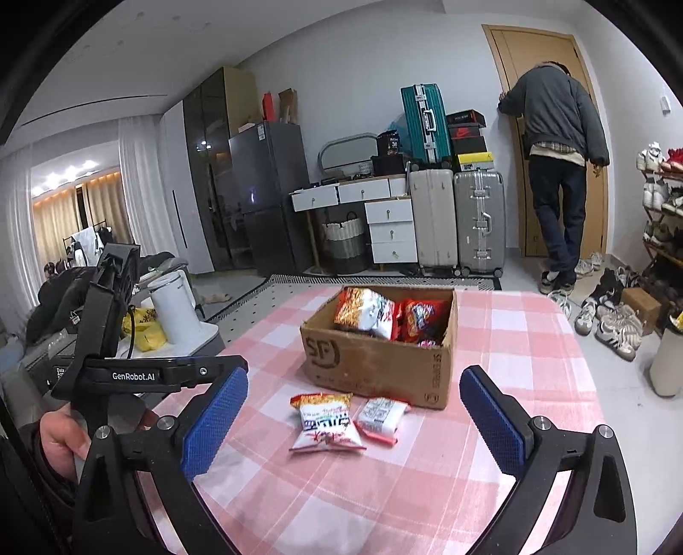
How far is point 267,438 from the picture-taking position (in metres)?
0.287

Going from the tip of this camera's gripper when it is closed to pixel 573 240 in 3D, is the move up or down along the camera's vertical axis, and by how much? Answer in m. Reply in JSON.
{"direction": "up", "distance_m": 0.367}

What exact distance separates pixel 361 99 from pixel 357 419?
2.674m

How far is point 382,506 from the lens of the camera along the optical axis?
19.1cm

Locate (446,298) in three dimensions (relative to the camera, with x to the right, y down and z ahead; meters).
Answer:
(0.139, 0.005, 0.381)

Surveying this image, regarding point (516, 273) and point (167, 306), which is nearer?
point (167, 306)

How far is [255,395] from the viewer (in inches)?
14.42

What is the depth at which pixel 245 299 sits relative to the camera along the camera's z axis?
2.080 m

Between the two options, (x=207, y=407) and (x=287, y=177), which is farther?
(x=287, y=177)

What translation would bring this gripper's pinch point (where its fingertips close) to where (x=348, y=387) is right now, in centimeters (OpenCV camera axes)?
(-0.9, 8.9, 21.3)

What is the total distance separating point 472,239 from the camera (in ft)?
5.501

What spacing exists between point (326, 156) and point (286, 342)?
2.320 metres

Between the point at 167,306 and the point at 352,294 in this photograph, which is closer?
the point at 352,294

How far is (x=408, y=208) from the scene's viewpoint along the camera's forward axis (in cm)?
179.5

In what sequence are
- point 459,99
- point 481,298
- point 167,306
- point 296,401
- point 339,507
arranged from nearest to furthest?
1. point 339,507
2. point 296,401
3. point 481,298
4. point 167,306
5. point 459,99

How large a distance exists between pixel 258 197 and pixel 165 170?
1782 mm

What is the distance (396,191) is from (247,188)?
144.3cm

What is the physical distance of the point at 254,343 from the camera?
1.681 feet

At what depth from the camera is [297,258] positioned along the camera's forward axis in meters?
2.387

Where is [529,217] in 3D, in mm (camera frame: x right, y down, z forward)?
(1492, -660, 1798)

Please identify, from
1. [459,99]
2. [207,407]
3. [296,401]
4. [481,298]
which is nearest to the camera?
[207,407]

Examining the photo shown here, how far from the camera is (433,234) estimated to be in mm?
1802

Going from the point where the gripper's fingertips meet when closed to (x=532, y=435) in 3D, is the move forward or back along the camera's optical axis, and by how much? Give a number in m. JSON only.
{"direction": "back", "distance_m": 0.071}

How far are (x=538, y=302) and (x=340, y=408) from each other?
0.467 m

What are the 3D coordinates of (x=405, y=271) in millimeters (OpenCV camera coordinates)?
(415, -192, 2084)

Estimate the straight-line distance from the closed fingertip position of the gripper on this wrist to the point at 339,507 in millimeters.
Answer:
184

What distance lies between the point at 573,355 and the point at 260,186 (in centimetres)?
248.3
